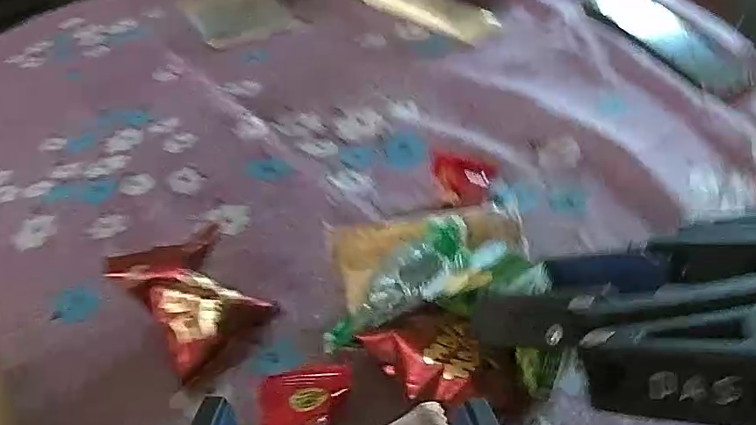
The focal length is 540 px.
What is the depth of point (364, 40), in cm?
39.5
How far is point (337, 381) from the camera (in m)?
0.19
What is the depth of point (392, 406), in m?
0.20
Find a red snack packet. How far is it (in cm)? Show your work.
Position in the image: (300, 399)
Edges: (258, 405), (341, 401)
Size in the image = √((341 − 258)² + (405 − 401)²) = 83 px
Physical size ≈ 3.0 cm
Distance from the camera = focal length × physical size / size in the image = 540 × 3.0 / 83 = 19.5 cm
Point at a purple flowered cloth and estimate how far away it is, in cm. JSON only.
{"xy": [90, 133], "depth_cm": 33.6}
